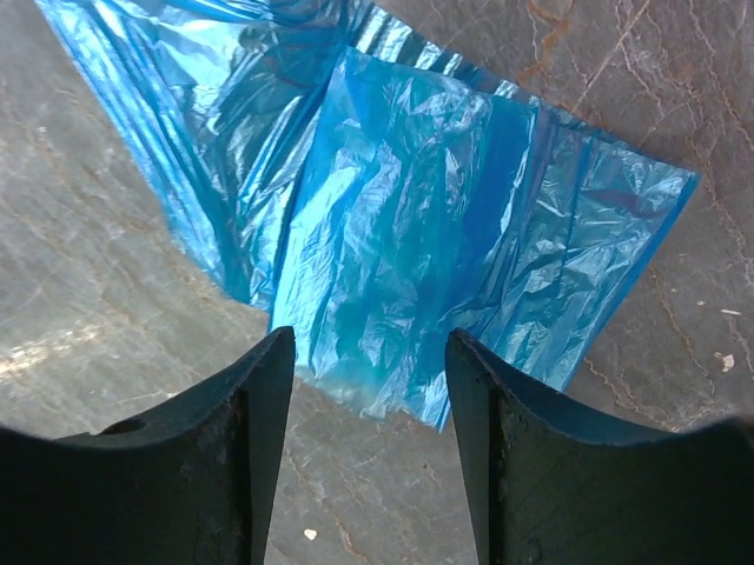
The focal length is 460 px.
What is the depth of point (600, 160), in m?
0.154
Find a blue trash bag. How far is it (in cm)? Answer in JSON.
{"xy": [210, 87], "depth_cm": 14.1}
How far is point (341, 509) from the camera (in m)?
0.222
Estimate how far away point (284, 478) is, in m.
0.216
